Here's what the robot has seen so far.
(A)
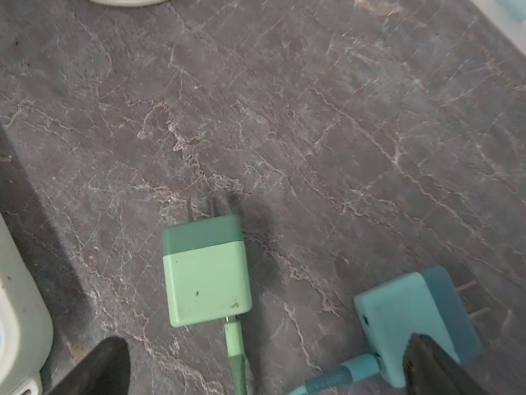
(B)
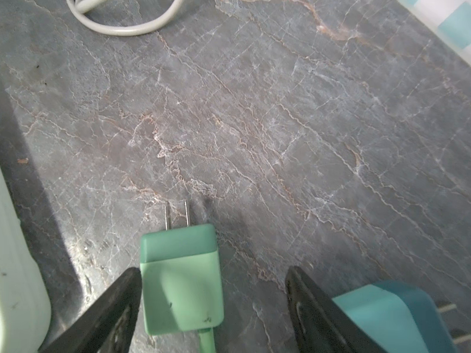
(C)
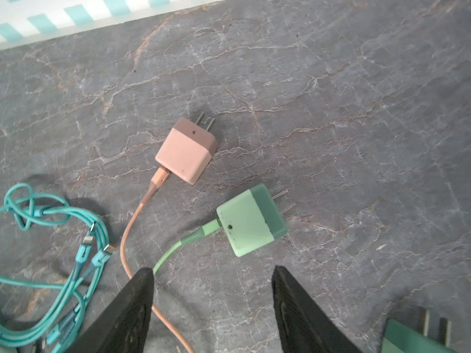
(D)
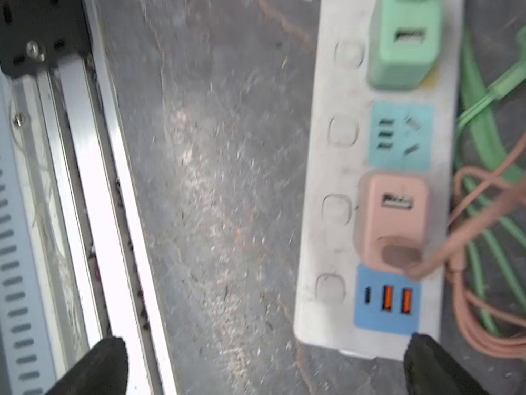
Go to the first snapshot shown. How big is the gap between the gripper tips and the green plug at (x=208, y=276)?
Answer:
8.5 centimetres.
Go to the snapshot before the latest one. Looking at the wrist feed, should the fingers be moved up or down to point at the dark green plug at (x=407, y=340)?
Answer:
Down.
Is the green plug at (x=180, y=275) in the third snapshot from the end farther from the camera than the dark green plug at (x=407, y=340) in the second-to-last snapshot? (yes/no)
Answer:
No.
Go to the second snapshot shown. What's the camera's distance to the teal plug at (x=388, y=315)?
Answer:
9.4 centimetres.
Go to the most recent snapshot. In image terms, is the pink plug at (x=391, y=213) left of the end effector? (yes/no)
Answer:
No.
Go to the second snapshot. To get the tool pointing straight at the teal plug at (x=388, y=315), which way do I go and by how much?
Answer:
8.5 centimetres right, 1.4 centimetres down.
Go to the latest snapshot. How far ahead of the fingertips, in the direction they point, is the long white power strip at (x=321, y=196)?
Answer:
11.3 centimetres.
